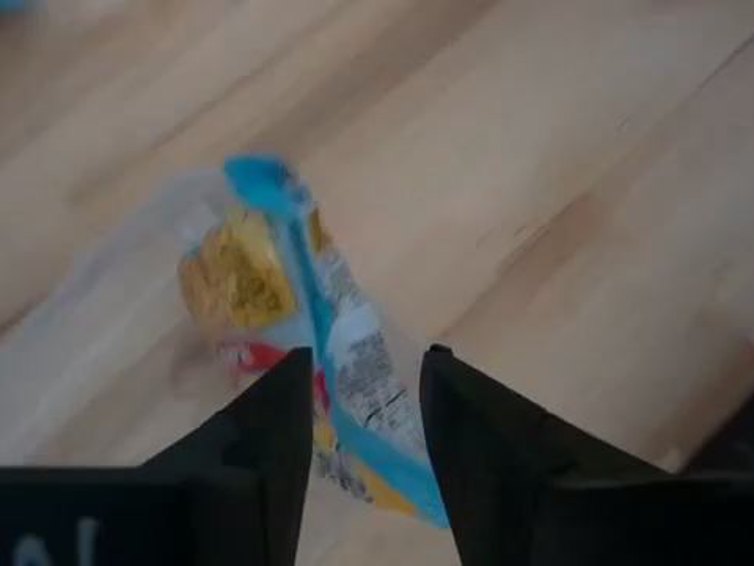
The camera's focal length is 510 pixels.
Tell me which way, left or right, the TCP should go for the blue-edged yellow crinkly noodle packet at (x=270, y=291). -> Looks like left.
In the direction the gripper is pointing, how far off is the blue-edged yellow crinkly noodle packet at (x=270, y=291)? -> Close to 41 mm.
